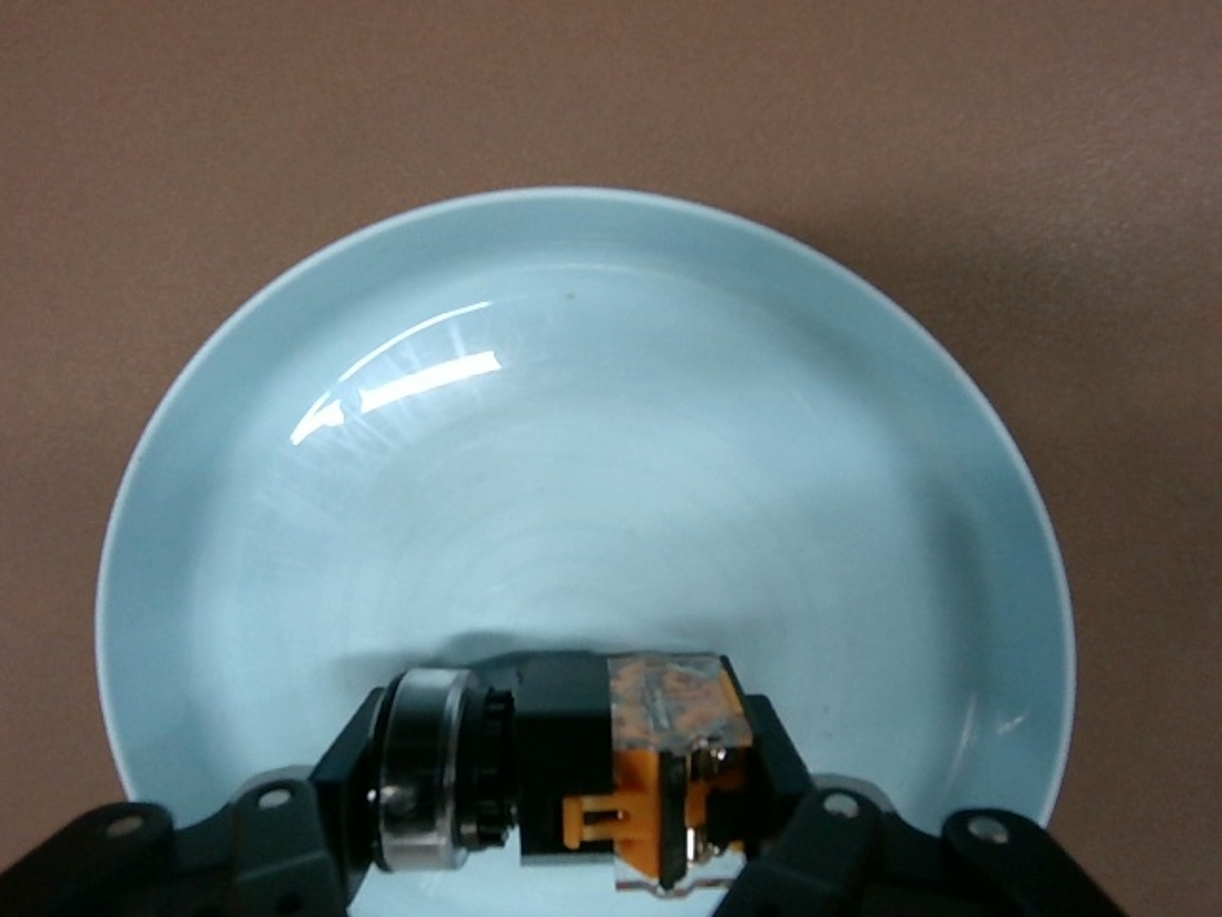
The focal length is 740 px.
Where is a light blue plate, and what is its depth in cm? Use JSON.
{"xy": [569, 419], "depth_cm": 14.4}
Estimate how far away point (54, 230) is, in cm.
15.2
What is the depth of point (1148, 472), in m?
0.144
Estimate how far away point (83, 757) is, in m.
0.173
